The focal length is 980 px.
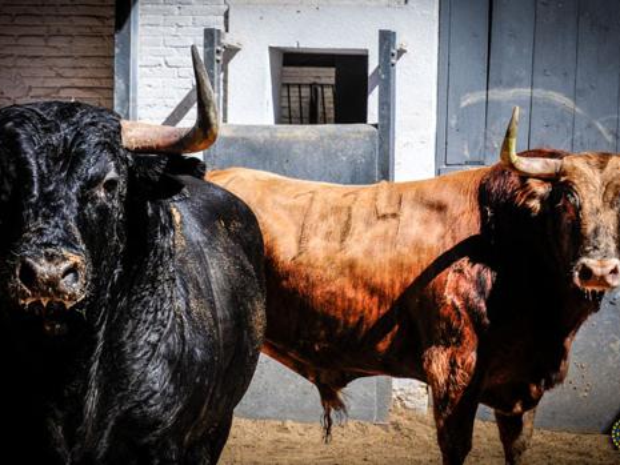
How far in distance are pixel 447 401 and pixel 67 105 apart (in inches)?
101

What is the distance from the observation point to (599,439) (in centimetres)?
702

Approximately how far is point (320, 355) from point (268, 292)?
0.45 meters

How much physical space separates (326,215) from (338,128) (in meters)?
1.60

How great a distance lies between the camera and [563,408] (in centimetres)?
712

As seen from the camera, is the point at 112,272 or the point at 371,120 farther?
the point at 371,120

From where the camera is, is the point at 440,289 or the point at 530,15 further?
the point at 530,15

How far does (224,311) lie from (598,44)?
4.40 metres

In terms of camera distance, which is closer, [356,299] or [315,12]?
[356,299]

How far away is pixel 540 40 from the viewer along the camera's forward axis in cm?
711

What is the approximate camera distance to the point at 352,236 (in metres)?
5.31

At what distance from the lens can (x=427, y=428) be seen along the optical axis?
7.02 m

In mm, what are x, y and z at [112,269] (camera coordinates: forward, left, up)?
(3013, 611, -116)

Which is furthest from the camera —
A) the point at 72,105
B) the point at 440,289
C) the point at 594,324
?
the point at 594,324

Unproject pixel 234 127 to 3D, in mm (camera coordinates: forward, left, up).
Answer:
(7066, 551, 763)

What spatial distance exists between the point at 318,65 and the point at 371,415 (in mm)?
9710

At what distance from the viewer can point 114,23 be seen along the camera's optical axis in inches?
307

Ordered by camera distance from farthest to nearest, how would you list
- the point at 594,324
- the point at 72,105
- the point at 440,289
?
the point at 594,324, the point at 440,289, the point at 72,105

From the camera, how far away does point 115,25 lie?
7.45 metres

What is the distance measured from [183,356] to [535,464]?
3.60 m

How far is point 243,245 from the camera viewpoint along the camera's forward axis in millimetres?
4443

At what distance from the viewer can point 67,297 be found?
257cm

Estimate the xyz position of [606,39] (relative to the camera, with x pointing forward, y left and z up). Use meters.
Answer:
(7.06, -2.12, 1.39)
